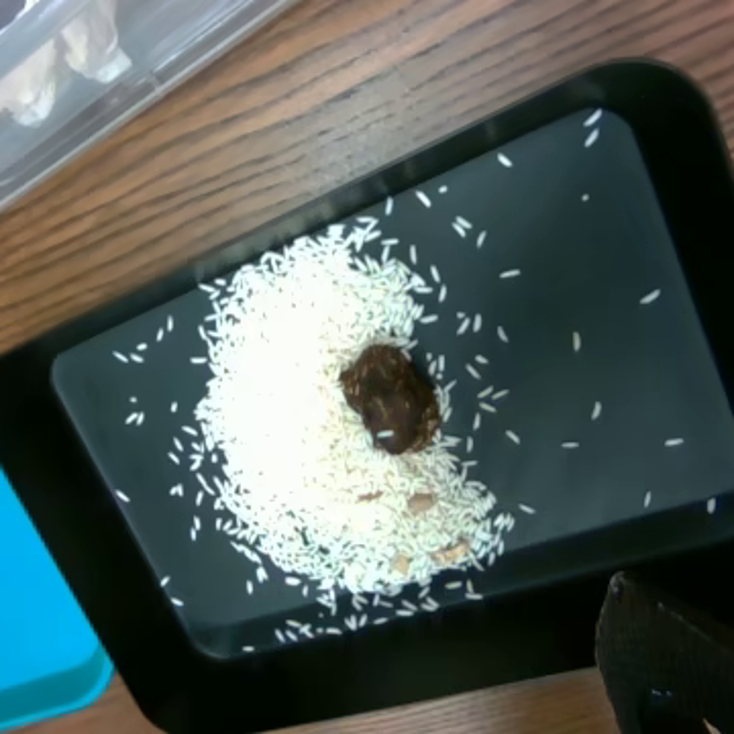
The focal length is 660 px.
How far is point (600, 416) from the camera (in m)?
0.241
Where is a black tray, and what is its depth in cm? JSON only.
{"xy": [614, 217], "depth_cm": 22.1}
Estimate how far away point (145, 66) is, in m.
0.235
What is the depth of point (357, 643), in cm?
29.0
